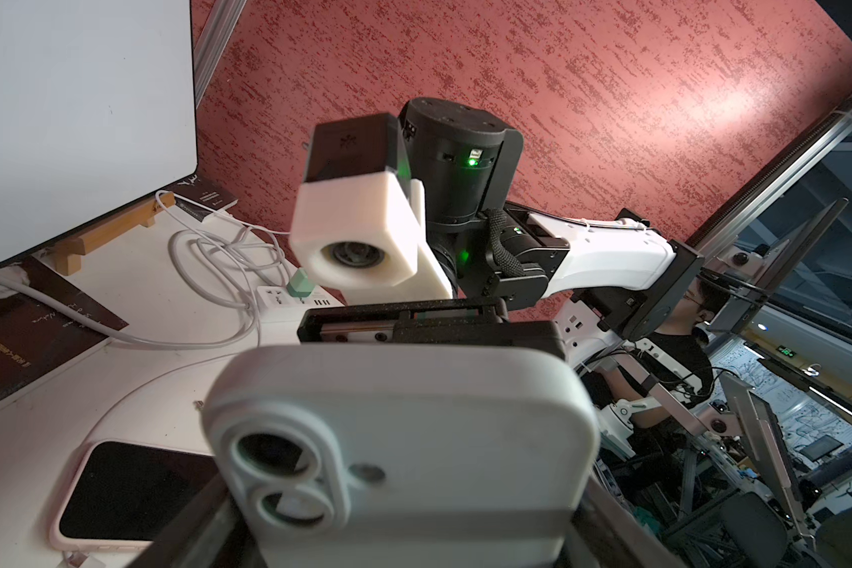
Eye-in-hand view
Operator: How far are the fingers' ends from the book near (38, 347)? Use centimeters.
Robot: 39.6
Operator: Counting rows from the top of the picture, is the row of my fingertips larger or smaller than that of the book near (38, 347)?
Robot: larger
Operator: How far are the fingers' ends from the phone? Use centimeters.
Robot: 31.6
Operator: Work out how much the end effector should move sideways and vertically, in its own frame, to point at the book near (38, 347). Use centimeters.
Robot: left 33.2; down 11.5
